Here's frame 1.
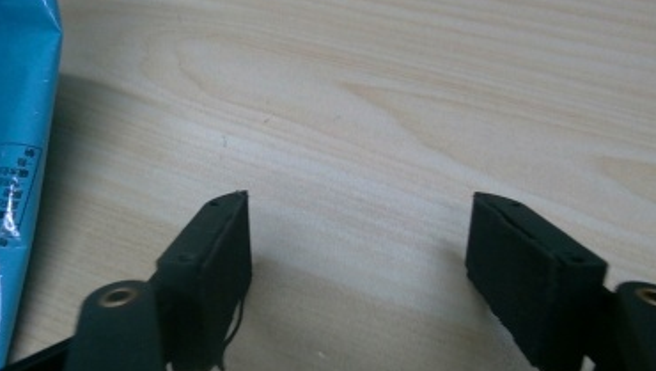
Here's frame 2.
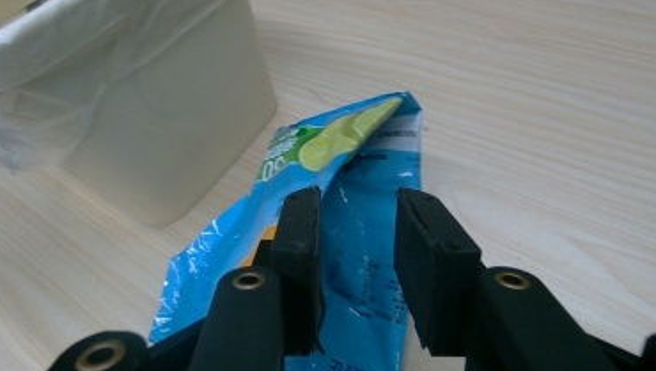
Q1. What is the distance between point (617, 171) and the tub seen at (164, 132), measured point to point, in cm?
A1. 27 cm

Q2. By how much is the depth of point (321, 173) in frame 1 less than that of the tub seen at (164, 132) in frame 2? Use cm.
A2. 9 cm

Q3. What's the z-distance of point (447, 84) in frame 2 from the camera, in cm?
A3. 30 cm

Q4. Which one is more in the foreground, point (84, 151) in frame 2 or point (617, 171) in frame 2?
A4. Point (84, 151) in frame 2

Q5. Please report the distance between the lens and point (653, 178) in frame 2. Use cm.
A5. 23 cm

